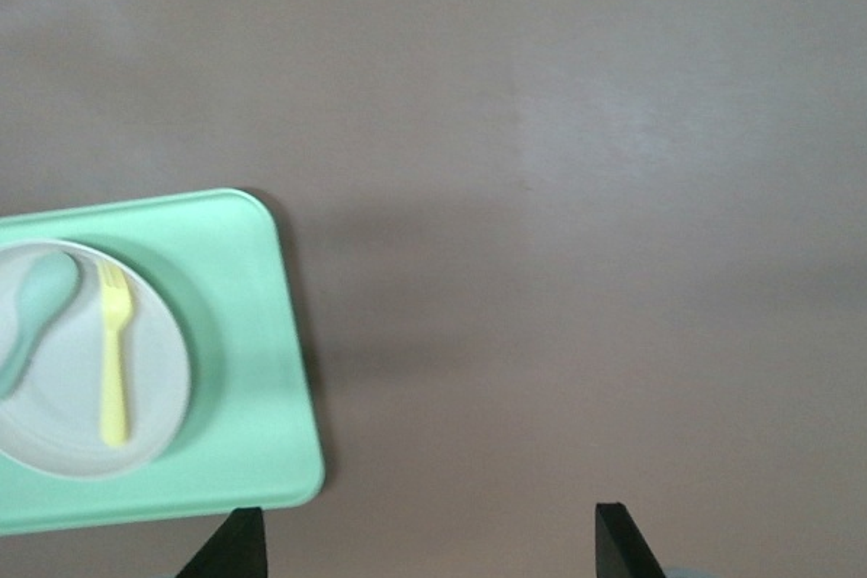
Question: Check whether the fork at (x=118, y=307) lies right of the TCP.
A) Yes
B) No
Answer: B) No

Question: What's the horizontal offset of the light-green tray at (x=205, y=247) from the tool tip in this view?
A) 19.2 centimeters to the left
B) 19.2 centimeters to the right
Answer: A) 19.2 centimeters to the left

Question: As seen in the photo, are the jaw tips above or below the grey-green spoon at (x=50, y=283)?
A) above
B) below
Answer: B) below

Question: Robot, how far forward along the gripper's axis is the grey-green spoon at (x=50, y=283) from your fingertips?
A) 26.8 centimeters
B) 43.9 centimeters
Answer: A) 26.8 centimeters

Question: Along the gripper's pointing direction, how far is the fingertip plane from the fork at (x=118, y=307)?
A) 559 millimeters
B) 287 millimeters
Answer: B) 287 millimeters

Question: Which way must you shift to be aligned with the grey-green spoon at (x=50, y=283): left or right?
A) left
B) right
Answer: A) left

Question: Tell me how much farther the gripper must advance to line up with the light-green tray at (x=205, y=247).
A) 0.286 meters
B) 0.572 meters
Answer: A) 0.286 meters

